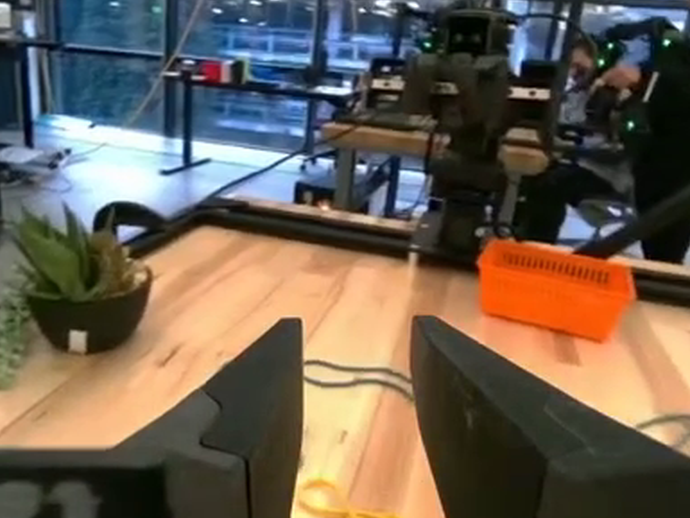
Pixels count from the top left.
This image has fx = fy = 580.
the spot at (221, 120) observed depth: 4.934 m
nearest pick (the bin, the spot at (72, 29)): the bin
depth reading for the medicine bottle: not in frame
